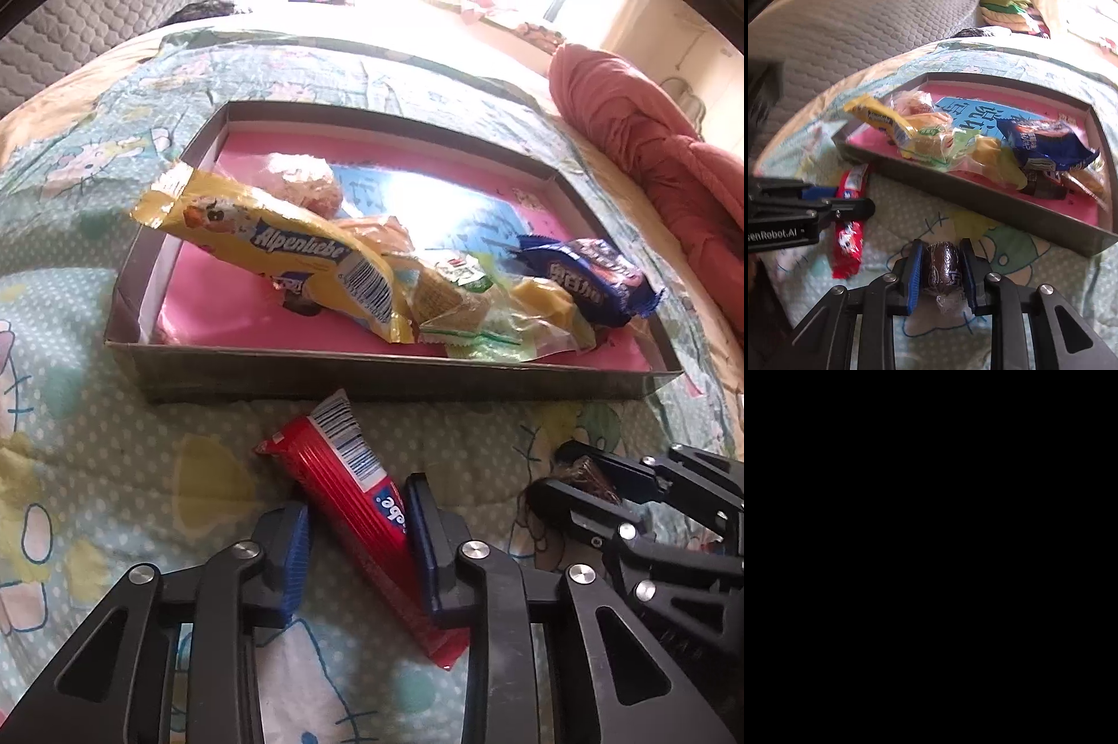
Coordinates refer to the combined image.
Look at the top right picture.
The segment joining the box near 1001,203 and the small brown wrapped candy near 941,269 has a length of 5.5 centimetres.
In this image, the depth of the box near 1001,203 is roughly 10.5 centimetres.
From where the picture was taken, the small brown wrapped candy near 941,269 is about 9.1 centimetres away.
